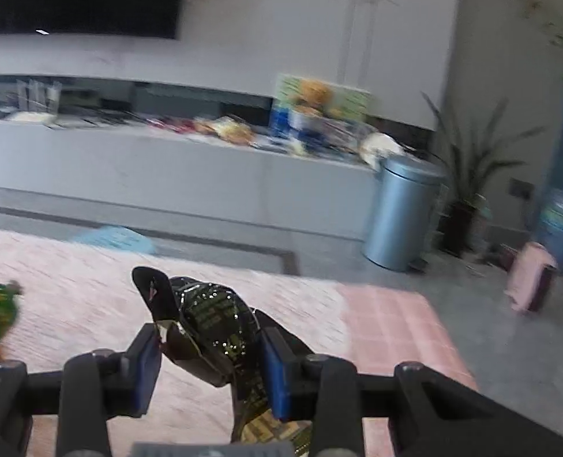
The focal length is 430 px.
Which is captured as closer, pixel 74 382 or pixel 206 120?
pixel 74 382

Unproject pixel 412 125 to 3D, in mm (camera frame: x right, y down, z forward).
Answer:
(612, -465, 1889)

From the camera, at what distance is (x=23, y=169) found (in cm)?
158.4

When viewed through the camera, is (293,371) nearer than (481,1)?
Yes

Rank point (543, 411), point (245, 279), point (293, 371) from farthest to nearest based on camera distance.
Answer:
point (543, 411), point (245, 279), point (293, 371)

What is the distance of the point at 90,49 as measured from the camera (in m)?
1.641

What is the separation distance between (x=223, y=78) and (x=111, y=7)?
1.852 ft

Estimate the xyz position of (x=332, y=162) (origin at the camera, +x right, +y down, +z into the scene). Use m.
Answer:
(0.201, -0.255, 1.662)

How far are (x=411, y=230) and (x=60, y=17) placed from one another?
1643 mm

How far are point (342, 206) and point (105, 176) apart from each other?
3.154ft

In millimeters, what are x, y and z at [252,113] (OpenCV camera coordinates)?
(-117, -503, 1843)

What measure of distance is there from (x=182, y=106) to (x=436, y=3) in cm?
125.0

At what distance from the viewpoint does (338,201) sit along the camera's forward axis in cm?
171.6

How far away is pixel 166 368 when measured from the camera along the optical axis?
0.355 meters

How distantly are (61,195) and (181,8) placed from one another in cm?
92.2

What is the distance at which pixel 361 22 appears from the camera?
169.0cm

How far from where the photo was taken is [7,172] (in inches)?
62.21

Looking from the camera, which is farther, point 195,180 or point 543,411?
point 195,180

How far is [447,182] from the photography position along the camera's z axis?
191.6 cm

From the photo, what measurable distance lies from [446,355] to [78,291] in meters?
0.417

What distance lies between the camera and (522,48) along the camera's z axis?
1778 millimetres

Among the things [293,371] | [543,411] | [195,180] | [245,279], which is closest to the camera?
[293,371]

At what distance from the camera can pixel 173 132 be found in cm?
167.4
